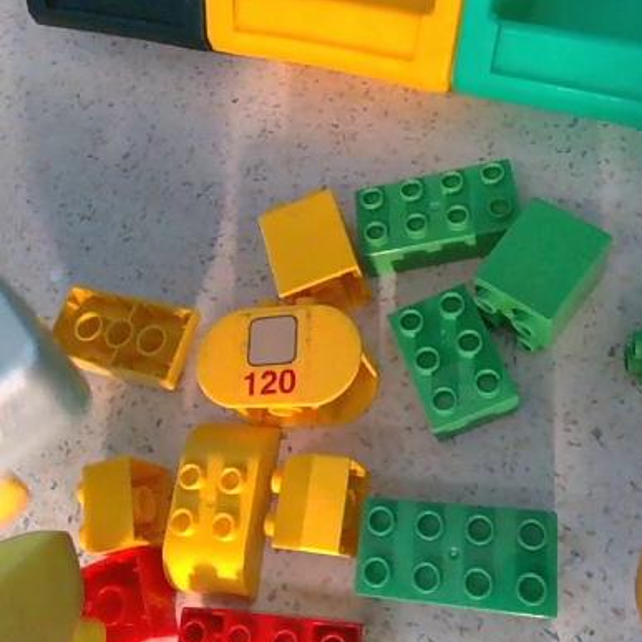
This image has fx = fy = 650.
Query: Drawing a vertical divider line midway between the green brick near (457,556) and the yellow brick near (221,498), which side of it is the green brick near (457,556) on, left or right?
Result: Right.
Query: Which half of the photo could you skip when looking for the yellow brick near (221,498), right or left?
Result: Right.
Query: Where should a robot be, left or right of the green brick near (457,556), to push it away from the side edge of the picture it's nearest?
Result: Right.
